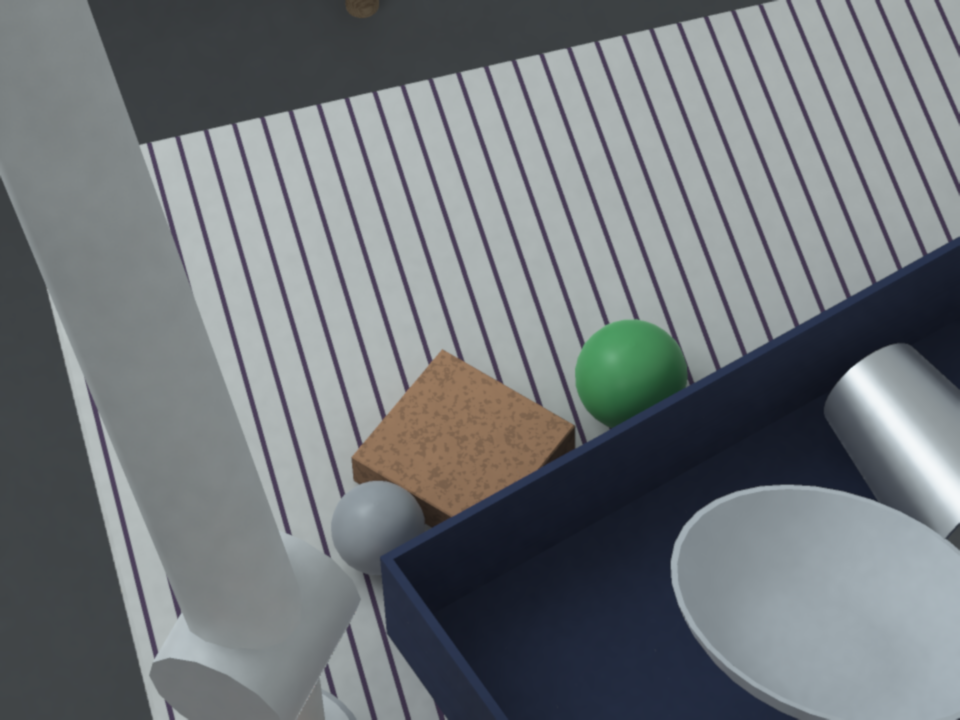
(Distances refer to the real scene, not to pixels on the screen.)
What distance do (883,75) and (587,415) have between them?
27.3 centimetres

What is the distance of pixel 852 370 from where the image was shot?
5.534ft

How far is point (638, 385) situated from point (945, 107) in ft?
0.902

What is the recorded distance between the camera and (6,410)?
266.3 centimetres

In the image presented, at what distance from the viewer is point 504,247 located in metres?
1.814

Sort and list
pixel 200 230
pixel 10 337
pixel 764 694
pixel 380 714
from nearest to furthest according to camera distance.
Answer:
pixel 764 694
pixel 380 714
pixel 200 230
pixel 10 337

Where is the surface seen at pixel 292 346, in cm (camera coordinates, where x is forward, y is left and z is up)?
(178.2, 9.7, 0.7)

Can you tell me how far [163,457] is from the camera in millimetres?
1361

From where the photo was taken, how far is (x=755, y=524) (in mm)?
1632

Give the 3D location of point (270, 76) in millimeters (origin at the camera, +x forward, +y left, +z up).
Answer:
(2838, 173, 234)

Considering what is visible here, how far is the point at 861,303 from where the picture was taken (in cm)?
170.3

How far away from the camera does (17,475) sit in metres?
2.630

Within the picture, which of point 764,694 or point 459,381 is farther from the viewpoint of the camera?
point 459,381

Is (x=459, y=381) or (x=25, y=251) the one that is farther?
(x=25, y=251)

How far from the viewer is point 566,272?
180.4 centimetres

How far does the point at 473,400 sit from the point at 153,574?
0.182m

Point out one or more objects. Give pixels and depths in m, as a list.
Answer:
- box [459,439]: 1.720 m
- ball [628,370]: 1.705 m

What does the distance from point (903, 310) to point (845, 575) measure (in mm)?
165
